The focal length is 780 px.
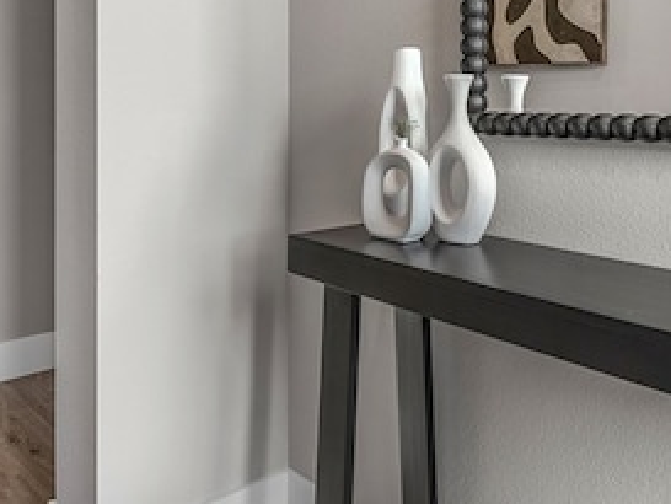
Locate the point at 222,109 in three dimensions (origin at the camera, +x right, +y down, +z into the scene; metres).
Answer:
(-0.26, -0.32, 1.71)

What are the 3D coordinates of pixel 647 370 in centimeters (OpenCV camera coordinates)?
(34, 13, 93)

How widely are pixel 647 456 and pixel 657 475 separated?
0.03m

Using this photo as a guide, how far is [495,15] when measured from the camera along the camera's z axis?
4.41 ft

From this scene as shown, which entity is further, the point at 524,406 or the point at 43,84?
the point at 43,84

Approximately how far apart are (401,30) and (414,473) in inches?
33.5

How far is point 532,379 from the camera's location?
4.68 ft

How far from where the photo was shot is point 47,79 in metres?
2.83

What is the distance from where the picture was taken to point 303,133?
1.80m

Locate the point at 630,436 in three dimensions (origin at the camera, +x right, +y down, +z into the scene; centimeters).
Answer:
(45, 28, 130)

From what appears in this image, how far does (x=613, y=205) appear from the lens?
1.25 meters

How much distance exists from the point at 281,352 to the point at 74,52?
0.86 meters

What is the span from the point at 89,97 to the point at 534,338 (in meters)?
0.99

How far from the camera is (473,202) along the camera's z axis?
49.9 inches

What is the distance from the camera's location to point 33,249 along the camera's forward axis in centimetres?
288

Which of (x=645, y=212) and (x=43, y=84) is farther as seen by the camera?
(x=43, y=84)

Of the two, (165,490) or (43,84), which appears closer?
(165,490)

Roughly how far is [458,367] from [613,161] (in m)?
0.51

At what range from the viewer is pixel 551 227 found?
4.40ft

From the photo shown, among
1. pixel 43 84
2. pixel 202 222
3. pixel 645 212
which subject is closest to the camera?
pixel 645 212

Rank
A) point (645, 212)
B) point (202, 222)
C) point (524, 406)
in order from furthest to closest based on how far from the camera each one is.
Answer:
point (202, 222) → point (524, 406) → point (645, 212)

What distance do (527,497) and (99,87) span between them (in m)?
1.10

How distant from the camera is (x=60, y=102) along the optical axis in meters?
1.62
